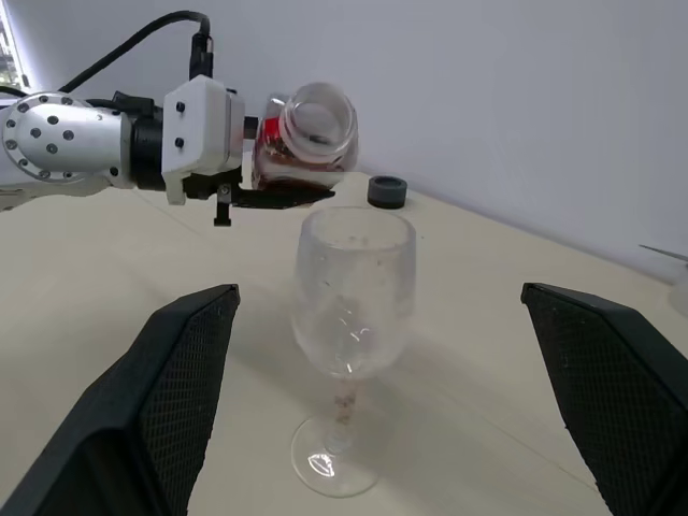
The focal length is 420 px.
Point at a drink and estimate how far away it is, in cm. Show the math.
Position in the image: (282, 161)
Edge pixels: (257, 135), (358, 135)
Apparent size = 358 - 257 = 101 px
True size ≈ 5.9 cm
Depth = focal length × true size / apparent size = 420 × 5.9 / 101 = 24.5 cm
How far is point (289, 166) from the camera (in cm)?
25.1
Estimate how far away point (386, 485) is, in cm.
28.4
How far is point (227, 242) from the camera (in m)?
0.557
